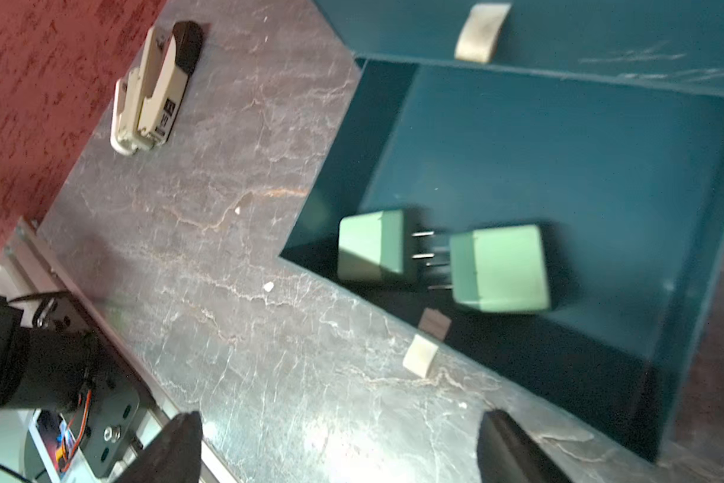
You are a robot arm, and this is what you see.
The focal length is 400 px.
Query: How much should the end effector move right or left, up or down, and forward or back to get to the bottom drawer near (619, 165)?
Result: 153 mm right, 11 mm up and 142 mm forward
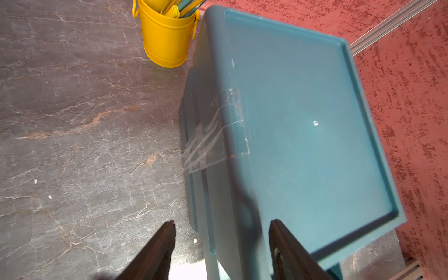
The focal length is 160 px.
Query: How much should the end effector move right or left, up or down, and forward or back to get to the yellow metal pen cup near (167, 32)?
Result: 92 mm left, 118 mm up and 249 mm forward
